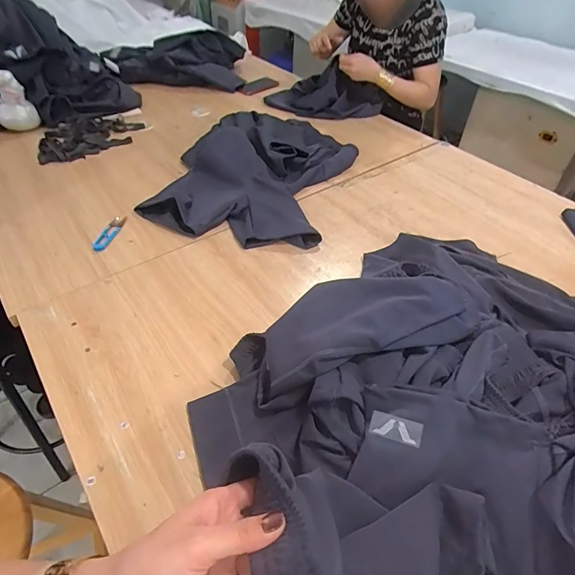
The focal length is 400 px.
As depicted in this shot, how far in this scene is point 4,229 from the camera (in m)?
0.838

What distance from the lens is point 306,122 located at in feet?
3.949

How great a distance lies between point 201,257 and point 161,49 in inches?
38.78

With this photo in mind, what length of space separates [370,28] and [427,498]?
1375mm

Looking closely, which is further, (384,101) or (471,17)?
(471,17)

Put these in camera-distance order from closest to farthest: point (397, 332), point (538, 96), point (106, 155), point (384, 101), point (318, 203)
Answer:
point (397, 332) → point (318, 203) → point (106, 155) → point (384, 101) → point (538, 96)

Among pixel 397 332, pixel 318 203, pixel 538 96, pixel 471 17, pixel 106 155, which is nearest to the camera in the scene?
pixel 397 332

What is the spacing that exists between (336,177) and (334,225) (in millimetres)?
197

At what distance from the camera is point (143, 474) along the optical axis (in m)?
0.502

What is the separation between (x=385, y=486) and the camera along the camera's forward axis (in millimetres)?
427

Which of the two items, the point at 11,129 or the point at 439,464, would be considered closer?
the point at 439,464

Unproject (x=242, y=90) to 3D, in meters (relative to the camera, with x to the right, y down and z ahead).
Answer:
(-0.160, -0.708, 1.409)

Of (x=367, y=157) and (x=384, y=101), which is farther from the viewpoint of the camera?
(x=384, y=101)

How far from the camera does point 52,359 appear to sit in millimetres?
617

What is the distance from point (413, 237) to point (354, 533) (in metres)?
0.592

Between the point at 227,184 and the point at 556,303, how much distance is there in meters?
0.709

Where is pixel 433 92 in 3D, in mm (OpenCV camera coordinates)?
(465, -620, 1237)

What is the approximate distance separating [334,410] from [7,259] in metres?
0.698

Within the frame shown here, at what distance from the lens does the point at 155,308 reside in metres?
0.701

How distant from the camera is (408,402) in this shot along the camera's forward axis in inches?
18.03

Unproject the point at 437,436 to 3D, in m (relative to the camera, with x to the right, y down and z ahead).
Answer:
(0.165, 0.164, 0.434)

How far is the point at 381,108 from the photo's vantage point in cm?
128.8

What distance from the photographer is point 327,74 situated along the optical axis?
1247 mm
